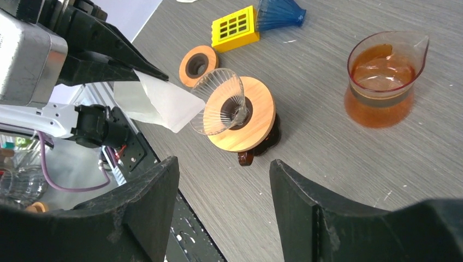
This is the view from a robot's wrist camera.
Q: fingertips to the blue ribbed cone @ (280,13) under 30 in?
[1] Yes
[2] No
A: [1] Yes
